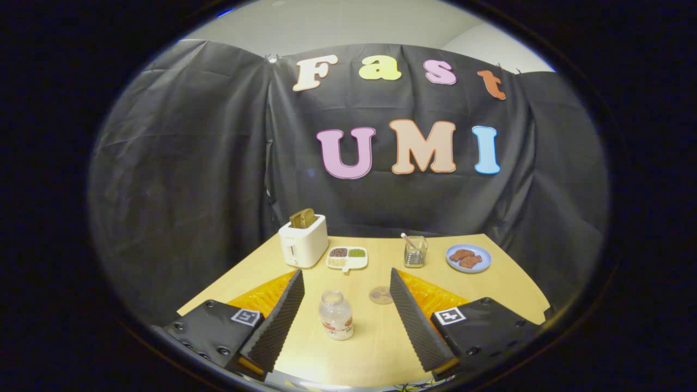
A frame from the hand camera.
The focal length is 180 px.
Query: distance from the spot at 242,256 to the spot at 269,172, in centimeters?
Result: 53.4 cm
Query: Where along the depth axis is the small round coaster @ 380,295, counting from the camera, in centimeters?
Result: Somewhere near 44.0 cm.
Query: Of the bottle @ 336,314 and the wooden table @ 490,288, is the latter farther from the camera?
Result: Yes
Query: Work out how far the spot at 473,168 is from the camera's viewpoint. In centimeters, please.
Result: I'd estimate 79.1 cm.
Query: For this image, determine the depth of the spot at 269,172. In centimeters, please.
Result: I'd say 88.9 cm.
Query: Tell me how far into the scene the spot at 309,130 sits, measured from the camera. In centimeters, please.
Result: Depth: 87.6 cm.
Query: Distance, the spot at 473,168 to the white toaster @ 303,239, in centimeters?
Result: Straight line: 91.3 cm.
